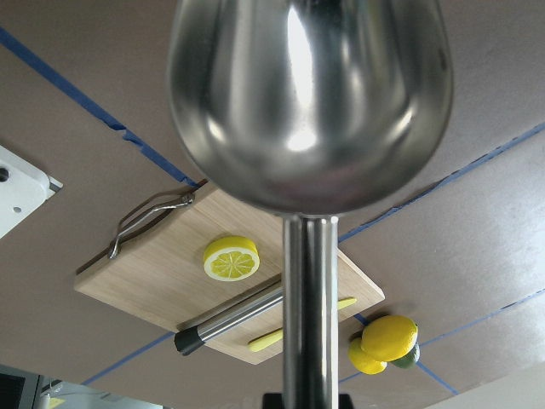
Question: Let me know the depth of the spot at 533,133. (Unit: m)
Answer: 0.412 meters

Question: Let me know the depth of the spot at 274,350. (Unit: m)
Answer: 0.613 meters

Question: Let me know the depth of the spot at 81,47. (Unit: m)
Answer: 0.275 meters

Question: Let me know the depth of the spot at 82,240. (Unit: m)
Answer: 0.401 meters

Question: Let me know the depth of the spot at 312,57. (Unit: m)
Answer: 0.085 meters

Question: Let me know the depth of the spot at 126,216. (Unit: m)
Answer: 0.389 meters

